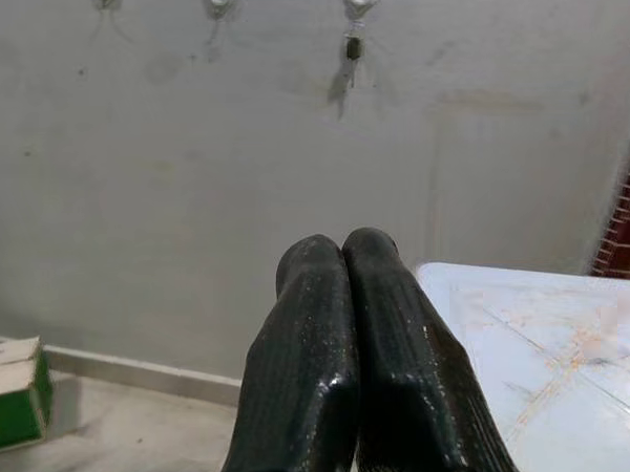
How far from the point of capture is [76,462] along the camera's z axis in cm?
100.4

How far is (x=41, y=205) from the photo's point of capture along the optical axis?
99.9 centimetres

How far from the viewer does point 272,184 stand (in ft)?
2.83

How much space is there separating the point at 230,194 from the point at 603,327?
0.71 metres

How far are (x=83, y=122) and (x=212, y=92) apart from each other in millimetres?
306

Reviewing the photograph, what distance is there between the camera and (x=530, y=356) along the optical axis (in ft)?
1.00

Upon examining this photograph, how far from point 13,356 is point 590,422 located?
123.4cm

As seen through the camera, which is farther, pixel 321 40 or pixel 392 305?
pixel 321 40

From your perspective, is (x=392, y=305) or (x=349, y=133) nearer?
(x=392, y=305)

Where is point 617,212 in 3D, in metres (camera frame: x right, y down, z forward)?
(0.520, -0.041, 0.725)

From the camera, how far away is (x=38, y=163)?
0.95 metres

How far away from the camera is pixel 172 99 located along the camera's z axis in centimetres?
83.9

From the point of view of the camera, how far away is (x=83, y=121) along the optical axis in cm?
89.3

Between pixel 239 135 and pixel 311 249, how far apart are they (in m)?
0.79

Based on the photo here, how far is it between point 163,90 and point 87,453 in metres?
0.88

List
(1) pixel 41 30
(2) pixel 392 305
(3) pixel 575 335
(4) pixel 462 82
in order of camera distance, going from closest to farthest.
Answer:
(2) pixel 392 305 < (3) pixel 575 335 < (4) pixel 462 82 < (1) pixel 41 30

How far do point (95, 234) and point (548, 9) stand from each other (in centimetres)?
100.7

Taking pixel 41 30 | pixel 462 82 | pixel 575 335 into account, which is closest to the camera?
pixel 575 335

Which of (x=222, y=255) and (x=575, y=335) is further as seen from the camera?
(x=222, y=255)

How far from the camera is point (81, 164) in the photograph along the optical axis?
932 millimetres

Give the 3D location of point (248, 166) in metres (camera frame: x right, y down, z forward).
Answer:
(-0.137, -0.143, 0.860)

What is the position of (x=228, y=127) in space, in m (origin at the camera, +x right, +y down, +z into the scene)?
(-0.173, -0.216, 0.837)

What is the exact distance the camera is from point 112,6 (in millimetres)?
796
